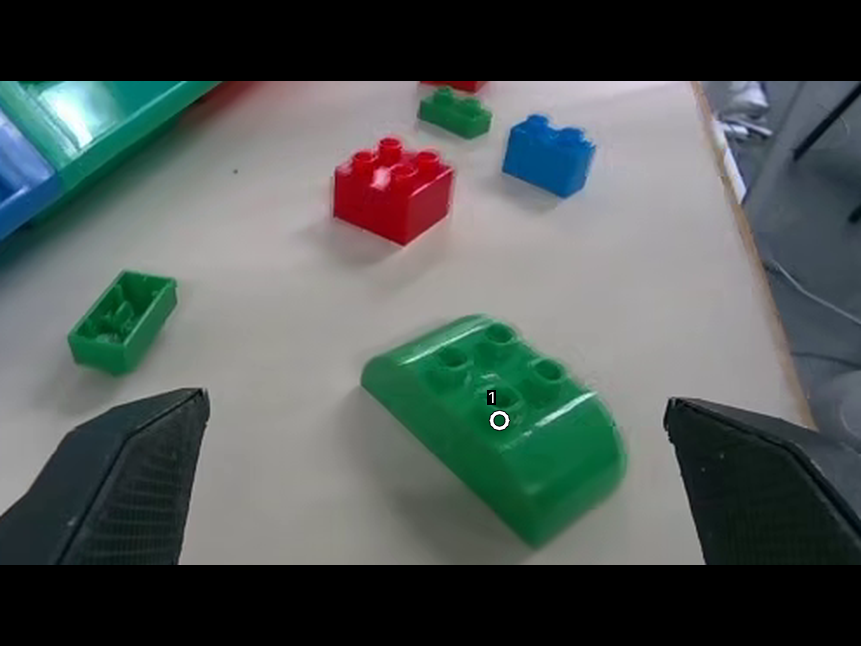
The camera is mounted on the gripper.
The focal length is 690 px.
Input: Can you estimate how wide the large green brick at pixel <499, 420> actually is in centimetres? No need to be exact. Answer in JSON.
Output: {"result_cm": 4}
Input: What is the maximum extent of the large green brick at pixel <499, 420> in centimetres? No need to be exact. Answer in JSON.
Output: {"result_cm": 6}
